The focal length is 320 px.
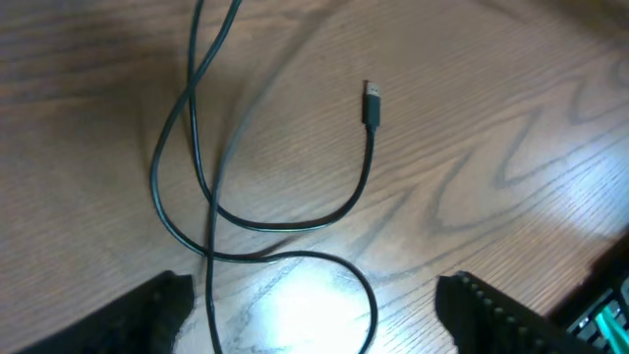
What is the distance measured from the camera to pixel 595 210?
0.377 m

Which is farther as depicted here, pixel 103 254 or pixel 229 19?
pixel 229 19

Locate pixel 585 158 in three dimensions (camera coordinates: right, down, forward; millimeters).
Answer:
(321, -22, 378)

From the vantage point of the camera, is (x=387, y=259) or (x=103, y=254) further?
(x=387, y=259)

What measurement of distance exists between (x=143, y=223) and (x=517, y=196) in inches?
14.22

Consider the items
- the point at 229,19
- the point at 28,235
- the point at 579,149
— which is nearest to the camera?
the point at 28,235

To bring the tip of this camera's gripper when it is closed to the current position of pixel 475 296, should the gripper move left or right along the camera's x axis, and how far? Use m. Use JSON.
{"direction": "right", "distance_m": 0.041}

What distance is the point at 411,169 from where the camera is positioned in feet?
1.000

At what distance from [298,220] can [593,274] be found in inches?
14.19

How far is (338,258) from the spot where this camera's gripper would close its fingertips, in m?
0.186

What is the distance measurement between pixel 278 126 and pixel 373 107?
9.2 centimetres

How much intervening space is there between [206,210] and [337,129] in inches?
5.12

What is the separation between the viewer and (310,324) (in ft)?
0.871

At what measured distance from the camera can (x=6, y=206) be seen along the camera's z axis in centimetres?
21.0

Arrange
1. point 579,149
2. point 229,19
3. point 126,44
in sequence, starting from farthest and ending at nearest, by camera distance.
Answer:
point 579,149
point 229,19
point 126,44

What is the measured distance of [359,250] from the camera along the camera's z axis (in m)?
0.283

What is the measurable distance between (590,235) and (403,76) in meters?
0.297

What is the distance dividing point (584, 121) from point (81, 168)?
0.519m

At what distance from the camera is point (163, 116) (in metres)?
0.243

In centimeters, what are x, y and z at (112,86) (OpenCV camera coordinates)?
(-15.1, -6.7, 23.4)

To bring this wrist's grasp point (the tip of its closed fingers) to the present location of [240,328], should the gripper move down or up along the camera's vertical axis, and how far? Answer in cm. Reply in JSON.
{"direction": "down", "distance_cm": 8.5}

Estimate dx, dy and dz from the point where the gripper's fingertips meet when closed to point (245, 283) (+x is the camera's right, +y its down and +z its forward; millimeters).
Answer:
(-56, 50, 157)

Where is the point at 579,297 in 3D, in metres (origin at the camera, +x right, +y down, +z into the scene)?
(0.295, 0.135, 0.356)

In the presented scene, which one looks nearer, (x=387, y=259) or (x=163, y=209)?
(x=163, y=209)

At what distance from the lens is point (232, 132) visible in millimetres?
258

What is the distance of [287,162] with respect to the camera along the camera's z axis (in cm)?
27.0

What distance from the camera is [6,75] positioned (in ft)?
0.706
